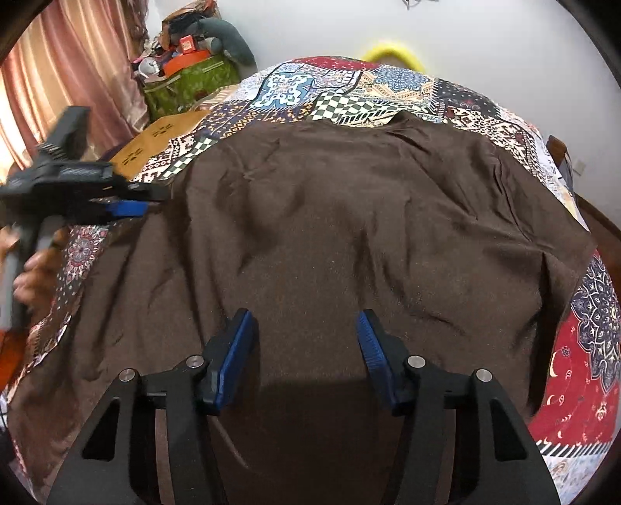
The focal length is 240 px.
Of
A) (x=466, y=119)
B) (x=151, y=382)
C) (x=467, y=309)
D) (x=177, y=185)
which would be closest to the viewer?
(x=151, y=382)

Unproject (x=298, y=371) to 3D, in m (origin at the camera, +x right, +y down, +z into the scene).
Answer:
(-0.002, 0.049, 0.095)

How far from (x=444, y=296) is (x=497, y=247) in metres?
0.051

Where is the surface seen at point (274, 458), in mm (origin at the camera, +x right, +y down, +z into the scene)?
(-12, 83, 73)

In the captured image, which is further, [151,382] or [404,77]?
[404,77]

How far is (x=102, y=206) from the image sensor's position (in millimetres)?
186

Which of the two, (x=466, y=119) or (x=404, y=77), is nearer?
(x=466, y=119)

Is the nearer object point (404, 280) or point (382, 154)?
point (404, 280)

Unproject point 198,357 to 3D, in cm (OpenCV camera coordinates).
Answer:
(-3.7, 3.6, 7.4)

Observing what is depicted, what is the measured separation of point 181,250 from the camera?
0.467ft

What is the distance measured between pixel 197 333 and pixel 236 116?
18.95 inches

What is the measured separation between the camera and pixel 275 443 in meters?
0.077

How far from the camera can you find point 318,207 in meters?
0.145

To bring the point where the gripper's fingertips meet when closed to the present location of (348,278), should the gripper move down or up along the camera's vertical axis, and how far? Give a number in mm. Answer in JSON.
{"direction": "up", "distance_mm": 26}

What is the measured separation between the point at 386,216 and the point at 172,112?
5.512 ft

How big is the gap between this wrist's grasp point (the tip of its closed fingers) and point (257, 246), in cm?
5.1

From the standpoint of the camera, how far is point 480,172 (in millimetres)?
149

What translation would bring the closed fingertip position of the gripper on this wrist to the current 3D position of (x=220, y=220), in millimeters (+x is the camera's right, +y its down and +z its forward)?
(-57, -61, 24)

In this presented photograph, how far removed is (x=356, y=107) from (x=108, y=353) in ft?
1.455

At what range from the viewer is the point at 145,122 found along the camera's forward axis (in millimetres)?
1220

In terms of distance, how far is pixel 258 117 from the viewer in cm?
43.5

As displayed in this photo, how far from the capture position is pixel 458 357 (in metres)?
0.084

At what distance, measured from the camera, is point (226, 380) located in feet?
0.226

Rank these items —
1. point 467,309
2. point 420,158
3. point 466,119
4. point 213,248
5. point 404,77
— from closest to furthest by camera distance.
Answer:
point 467,309, point 213,248, point 420,158, point 466,119, point 404,77

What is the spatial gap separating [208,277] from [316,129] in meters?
0.188

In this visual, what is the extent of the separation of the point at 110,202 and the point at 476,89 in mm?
1440

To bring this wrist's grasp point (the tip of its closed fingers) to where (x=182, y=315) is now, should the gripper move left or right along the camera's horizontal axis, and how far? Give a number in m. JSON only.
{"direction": "left", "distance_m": 0.065}
